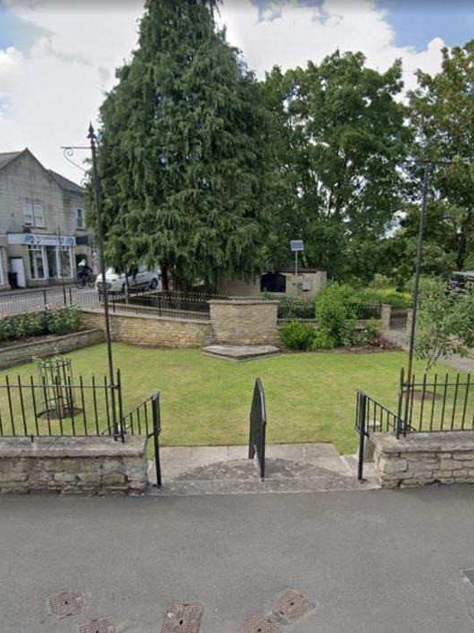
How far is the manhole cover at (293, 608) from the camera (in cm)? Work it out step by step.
Endpoints: (278, 620), (305, 594)
Actual span ≈ 30.1 cm
Span in the image = √((305 - 278)² + (620 - 594)²) = 37 px
Focal length ≈ 390 px
Depth = focal length · actual span / span in the image = 390 · 30.1 / 37 = 317.3 cm
